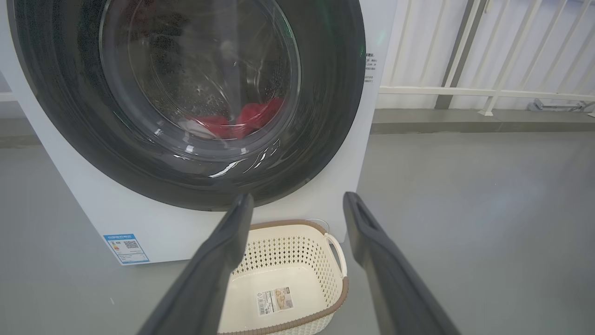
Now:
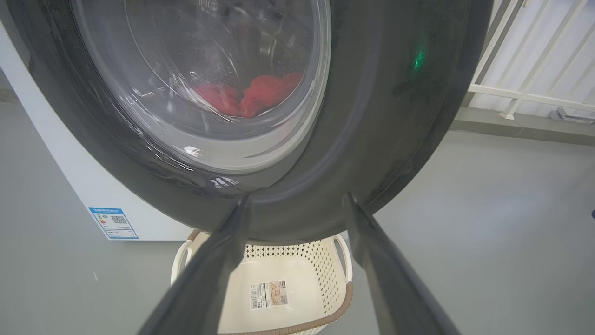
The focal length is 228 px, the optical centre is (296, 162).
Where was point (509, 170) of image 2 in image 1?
[493, 163]
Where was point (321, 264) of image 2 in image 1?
[320, 266]
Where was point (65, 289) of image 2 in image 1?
[85, 314]
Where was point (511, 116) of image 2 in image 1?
[490, 113]
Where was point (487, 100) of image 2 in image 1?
[465, 100]
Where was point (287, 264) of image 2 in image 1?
[290, 272]
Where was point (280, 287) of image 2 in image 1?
[284, 293]
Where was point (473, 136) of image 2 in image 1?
[457, 135]
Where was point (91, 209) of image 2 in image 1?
[105, 237]
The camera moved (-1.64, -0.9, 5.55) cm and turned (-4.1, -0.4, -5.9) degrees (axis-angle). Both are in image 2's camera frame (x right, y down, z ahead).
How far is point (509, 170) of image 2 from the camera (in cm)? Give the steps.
In image 1: (493, 163)
Lens distortion: too large to triangulate
Depth ≈ 95.0 cm
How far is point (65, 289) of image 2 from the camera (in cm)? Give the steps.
In image 1: (85, 314)
Lens distortion: too large to triangulate
Depth ≈ 43.4 cm
